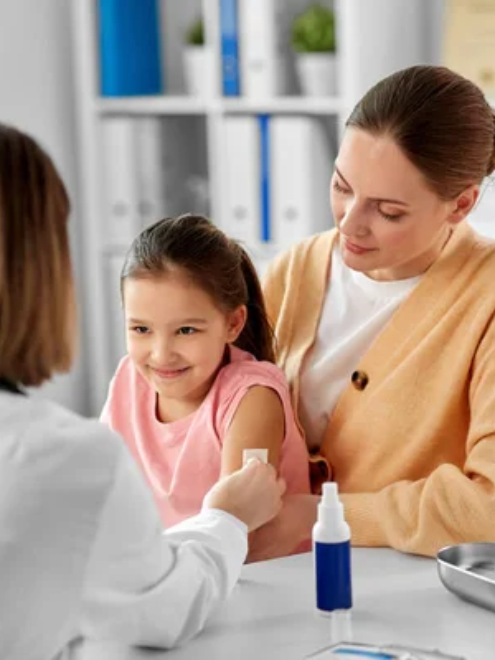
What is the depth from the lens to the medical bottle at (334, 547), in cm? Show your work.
Edges: (329, 482), (333, 612)
Actual span parallel to the image plane ≈ 15.0 cm
Apparent span = √((333 - 329)² + (612 - 482)²) = 130 px
Focal length ≈ 1490 px
Depth = focal length · actual span / apparent span = 1490 · 15.0 / 130 = 171.9 cm
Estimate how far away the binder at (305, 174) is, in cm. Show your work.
Edges: (296, 116), (296, 243)
Actual span parallel to the image plane ≈ 34.3 cm
Apparent span = 243 - 116 = 127 px
Depth = focal length · actual span / apparent span = 1490 · 34.3 / 127 = 402.4 cm
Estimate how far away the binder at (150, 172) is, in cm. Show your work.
Edges: (146, 116), (153, 223)
Actual span parallel to the image plane ≈ 30.9 cm
Apparent span = √((153 - 146)² + (223 - 116)²) = 107 px
Depth = focal length · actual span / apparent span = 1490 · 30.9 / 107 = 430.3 cm
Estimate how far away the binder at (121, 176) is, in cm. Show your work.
Edges: (120, 117), (124, 249)
Actual span parallel to the image plane ≈ 38.4 cm
Apparent span = √((124 - 120)² + (249 - 117)²) = 132 px
Depth = focal length · actual span / apparent span = 1490 · 38.4 / 132 = 433.5 cm
